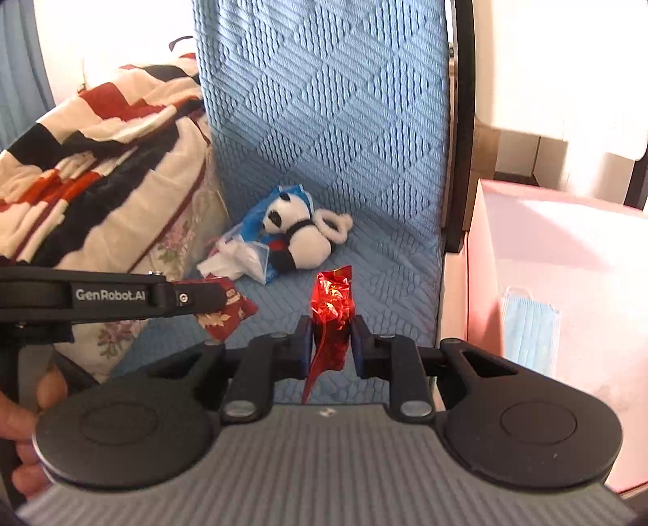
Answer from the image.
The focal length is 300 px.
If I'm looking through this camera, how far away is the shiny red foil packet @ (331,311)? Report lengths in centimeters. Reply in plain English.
It's 13.2cm away.
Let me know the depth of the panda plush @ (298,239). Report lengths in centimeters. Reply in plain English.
The depth is 39.3cm.
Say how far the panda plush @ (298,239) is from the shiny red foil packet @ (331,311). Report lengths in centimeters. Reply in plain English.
Around 26.7cm, point to point.
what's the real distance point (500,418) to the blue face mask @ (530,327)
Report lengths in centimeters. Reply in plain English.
Around 31.9cm.
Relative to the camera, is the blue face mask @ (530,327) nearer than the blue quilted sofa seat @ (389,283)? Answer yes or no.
yes
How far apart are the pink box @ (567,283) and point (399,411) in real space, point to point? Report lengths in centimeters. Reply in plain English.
The distance is about 42.2cm.
